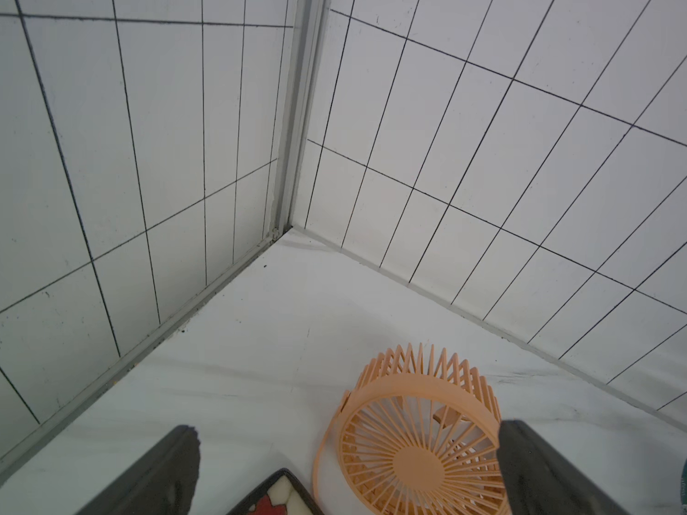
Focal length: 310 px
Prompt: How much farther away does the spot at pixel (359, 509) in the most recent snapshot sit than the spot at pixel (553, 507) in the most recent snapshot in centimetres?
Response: Around 19.4 cm

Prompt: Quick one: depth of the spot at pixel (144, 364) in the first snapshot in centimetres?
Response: Around 29.9 cm

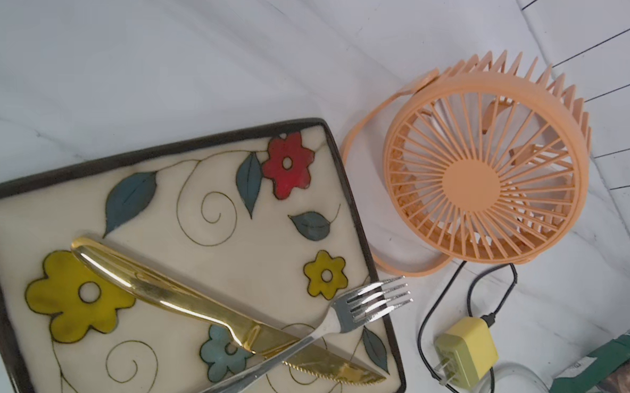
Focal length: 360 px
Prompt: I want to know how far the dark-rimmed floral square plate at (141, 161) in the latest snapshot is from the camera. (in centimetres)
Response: Around 21.3 cm

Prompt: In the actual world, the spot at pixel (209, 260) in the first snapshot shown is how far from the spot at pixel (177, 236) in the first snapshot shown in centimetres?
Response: Around 7.7 cm

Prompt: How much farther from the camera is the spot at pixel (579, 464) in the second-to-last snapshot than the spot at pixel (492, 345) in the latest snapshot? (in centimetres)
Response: 5.8 cm

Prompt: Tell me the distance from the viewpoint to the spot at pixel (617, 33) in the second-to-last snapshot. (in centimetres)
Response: Around 33.0 cm

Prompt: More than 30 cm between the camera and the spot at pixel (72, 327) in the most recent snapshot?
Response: Nope

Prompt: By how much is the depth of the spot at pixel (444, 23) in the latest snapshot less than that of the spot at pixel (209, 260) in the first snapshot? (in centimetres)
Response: 6.8 cm

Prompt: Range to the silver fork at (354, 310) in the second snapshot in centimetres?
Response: Around 26.4 cm

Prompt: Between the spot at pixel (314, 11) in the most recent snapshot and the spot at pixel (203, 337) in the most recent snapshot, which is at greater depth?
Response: The spot at pixel (314, 11) in the most recent snapshot

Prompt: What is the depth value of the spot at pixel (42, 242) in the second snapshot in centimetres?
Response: Around 18.3 cm

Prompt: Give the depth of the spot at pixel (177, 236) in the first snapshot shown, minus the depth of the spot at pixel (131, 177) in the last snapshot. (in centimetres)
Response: 16.8 cm

